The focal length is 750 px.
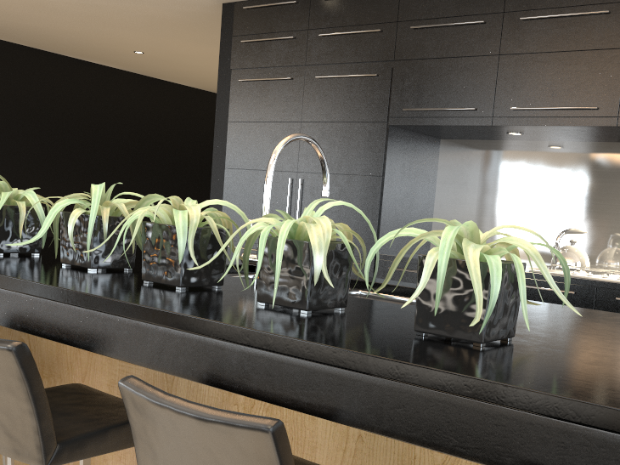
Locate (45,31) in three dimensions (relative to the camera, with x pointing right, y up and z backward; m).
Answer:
(-2.52, 1.90, -7.51)

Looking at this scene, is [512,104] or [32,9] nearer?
[512,104]

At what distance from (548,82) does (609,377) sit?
11.0 ft

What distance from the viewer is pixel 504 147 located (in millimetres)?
5040

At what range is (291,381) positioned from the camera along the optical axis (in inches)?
48.3

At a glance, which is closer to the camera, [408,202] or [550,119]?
[550,119]

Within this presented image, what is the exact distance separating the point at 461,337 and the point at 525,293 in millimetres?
143

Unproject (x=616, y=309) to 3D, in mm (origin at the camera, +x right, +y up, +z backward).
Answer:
(1622, -402, -3874)

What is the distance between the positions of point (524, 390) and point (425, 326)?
1.25 feet

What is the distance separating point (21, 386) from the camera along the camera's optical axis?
1.57 m

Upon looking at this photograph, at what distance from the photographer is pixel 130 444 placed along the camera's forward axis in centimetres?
178

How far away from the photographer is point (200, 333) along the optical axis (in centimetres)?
136

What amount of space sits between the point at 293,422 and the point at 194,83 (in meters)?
8.39

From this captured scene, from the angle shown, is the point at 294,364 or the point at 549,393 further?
the point at 294,364

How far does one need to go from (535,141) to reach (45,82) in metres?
5.76

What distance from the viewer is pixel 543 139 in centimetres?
481

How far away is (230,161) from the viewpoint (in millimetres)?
5670

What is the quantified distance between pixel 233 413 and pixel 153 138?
8.89 metres

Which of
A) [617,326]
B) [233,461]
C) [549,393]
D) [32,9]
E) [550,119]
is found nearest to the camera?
[549,393]

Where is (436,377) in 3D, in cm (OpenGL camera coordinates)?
(18, -21, -106)

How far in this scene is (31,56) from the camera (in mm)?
8392

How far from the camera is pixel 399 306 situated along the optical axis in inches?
70.0

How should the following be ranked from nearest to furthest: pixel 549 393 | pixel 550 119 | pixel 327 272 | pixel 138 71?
pixel 549 393
pixel 327 272
pixel 550 119
pixel 138 71
